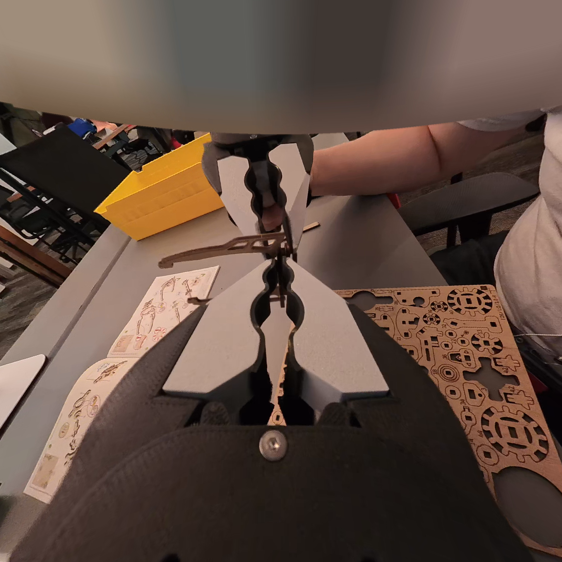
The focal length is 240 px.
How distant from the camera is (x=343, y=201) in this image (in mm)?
371

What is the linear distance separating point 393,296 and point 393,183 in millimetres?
180

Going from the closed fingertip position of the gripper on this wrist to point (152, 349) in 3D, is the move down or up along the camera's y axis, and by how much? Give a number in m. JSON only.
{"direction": "down", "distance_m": 0.037}

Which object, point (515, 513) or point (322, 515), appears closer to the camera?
point (322, 515)

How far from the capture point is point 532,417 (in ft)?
0.478

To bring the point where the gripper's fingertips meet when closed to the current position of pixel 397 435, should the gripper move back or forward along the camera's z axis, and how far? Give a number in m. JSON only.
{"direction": "back", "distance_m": 0.098}

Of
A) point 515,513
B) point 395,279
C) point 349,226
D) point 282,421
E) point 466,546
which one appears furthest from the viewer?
point 349,226

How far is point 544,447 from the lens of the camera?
138mm

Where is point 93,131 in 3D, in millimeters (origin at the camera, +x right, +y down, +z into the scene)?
(-1965, -1563, 2472)

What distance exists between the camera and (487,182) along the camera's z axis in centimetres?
42.7

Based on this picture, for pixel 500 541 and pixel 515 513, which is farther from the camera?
pixel 515 513

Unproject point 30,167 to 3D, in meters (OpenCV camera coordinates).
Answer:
(-0.823, -0.371, 0.774)

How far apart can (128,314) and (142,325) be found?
5.7cm

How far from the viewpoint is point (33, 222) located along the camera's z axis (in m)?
2.024

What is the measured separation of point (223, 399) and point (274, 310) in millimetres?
215

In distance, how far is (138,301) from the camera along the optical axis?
1.339ft

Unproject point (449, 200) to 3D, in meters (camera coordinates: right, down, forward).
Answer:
(0.305, -0.145, 0.428)

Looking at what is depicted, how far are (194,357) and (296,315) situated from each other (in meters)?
0.044

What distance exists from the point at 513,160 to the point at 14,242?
3902mm

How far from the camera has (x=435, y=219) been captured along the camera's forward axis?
41.4 cm

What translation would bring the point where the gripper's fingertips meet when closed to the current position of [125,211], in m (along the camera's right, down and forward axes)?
(-0.340, -0.138, 0.365)

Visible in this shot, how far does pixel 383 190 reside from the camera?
0.333m

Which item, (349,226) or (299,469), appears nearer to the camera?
(299,469)

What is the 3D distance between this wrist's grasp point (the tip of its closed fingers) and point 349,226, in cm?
20.9

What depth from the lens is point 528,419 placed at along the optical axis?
14.7 centimetres

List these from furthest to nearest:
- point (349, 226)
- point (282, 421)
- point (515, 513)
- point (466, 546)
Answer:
point (349, 226), point (282, 421), point (515, 513), point (466, 546)

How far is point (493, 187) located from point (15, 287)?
15.538 feet
